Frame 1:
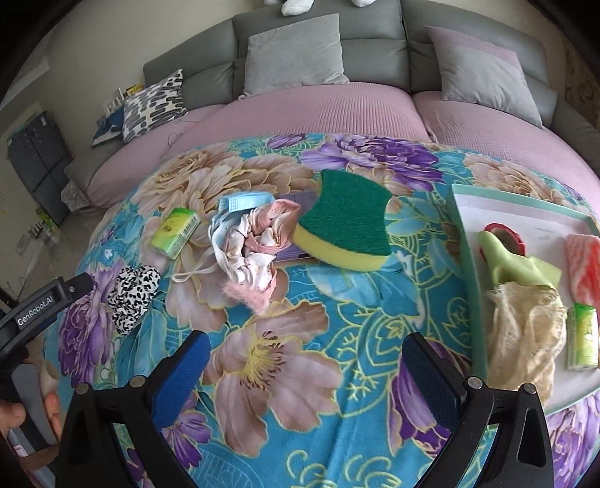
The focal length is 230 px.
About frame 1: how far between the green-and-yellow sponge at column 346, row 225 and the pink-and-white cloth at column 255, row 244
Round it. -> Approx. 8 cm.
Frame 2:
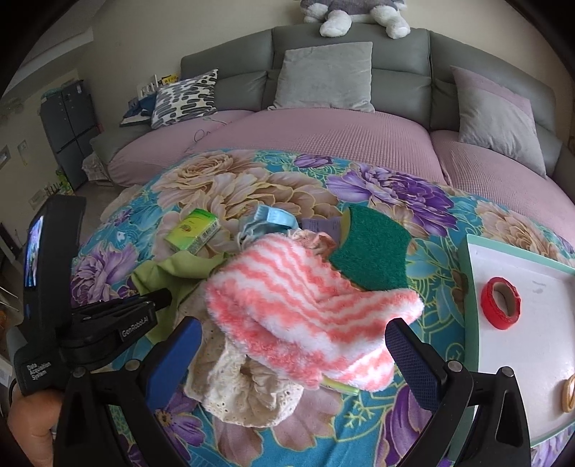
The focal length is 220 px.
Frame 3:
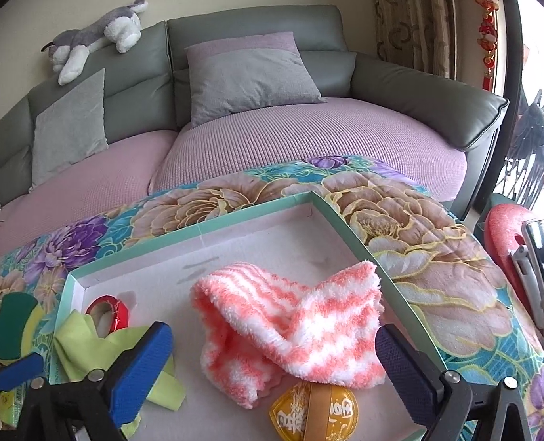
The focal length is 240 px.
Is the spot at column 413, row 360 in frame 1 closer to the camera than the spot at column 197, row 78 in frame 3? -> Yes.
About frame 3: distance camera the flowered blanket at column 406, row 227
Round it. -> Approx. 23 cm.
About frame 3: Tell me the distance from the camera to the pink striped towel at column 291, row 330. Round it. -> Approx. 12 cm.
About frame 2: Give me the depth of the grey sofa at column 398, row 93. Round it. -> Approx. 63 cm.
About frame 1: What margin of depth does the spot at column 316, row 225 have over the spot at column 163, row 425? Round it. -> Approx. 12 cm.
